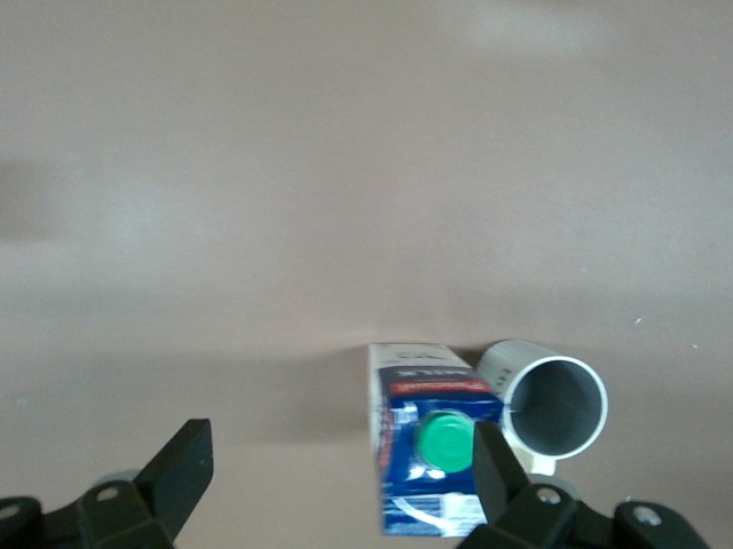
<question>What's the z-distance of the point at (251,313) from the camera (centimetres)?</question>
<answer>Roughly 43.1 cm.</answer>
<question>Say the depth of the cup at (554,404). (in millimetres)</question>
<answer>Looks like 411 mm.</answer>
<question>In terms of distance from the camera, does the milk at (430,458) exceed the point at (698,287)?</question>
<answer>no</answer>
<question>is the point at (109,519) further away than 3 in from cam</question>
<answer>yes</answer>
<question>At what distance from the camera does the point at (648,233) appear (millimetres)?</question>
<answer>Approximately 443 mm.</answer>
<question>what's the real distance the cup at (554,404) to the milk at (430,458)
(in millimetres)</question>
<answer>My estimate is 225 mm.</answer>
